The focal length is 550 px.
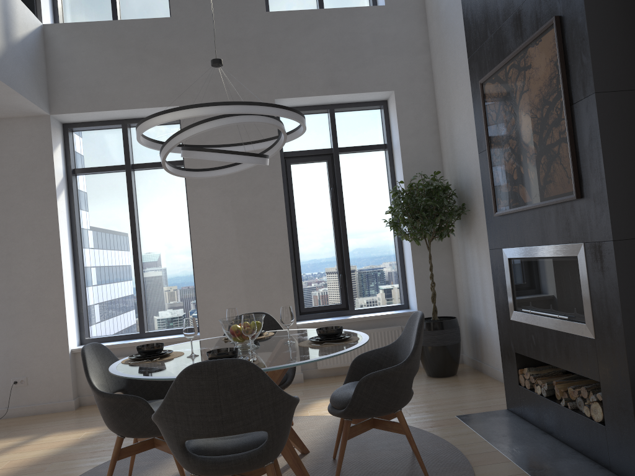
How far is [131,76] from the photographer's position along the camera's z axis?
5.72m

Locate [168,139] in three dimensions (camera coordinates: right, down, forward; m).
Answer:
(-0.82, -0.54, 3.03)

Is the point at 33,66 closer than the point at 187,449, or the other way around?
the point at 187,449

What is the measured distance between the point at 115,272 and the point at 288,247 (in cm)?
195

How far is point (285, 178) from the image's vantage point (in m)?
6.15

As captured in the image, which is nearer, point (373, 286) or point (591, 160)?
point (591, 160)

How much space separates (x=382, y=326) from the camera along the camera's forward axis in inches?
236

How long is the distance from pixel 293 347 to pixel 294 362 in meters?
0.48

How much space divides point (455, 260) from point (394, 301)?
89cm

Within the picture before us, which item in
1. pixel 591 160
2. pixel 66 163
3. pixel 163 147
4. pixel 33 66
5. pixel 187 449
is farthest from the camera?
pixel 66 163

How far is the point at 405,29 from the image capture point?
19.7ft

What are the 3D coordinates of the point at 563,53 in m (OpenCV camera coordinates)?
(1.31, -0.99, 2.94)

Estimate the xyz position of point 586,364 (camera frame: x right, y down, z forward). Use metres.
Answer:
(1.47, 0.69, 3.01)

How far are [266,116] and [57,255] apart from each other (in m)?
3.52

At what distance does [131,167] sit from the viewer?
6.05 meters

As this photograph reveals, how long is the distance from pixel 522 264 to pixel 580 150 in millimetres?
1021

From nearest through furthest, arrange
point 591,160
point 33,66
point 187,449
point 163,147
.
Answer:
1. point 187,449
2. point 591,160
3. point 163,147
4. point 33,66

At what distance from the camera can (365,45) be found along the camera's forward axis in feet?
19.6

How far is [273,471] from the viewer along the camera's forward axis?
94.6 inches

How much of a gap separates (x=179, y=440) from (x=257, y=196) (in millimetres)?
3707

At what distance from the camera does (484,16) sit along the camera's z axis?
3.86 m

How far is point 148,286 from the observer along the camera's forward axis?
6.08 metres

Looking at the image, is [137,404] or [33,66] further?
[33,66]
